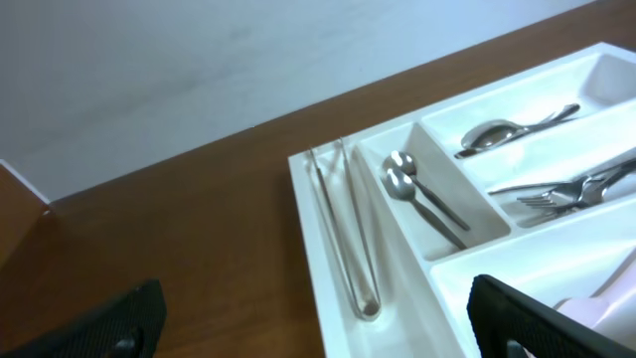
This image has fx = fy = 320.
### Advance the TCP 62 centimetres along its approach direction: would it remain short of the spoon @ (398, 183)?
No.

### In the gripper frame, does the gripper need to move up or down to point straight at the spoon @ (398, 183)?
Move the gripper down.

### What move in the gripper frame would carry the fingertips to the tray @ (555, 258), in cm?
The gripper should go 20.4 centimetres right, 11.0 centimetres down and 14.8 centimetres forward.

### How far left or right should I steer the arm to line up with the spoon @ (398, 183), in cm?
9.6 centimetres right, more or less.

